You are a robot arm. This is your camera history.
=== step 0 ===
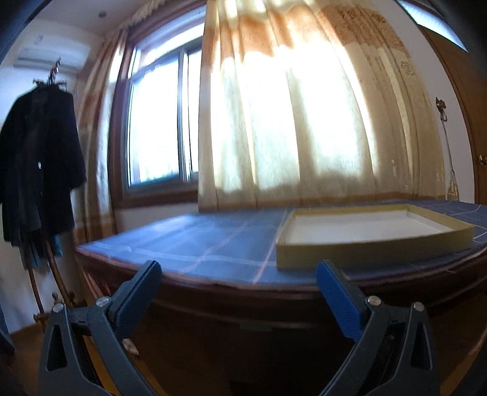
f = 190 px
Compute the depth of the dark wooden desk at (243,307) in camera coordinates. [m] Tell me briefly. Roughly 0.165 m from the viewpoint.
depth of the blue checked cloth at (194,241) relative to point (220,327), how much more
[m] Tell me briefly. 0.147 m, approximately.
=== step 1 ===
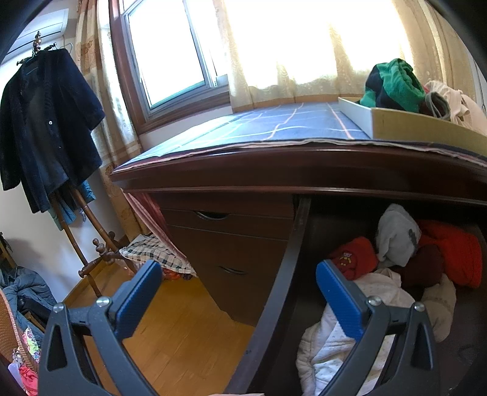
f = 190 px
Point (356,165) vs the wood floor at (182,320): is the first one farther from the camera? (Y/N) N
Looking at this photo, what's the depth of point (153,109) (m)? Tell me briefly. Looks like 1.027 m.
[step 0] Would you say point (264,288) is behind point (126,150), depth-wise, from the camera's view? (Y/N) N
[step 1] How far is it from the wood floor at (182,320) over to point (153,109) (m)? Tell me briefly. Approximately 1.253 m.
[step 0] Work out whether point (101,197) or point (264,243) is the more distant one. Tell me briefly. Looks like point (101,197).
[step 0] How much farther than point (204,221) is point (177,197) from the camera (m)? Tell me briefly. 0.337 m.
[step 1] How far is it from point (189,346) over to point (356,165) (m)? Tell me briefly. My estimate is 0.869 m.
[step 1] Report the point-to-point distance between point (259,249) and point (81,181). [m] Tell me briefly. Around 0.938 m.
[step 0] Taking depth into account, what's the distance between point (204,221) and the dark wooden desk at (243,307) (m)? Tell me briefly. ~0.417 m
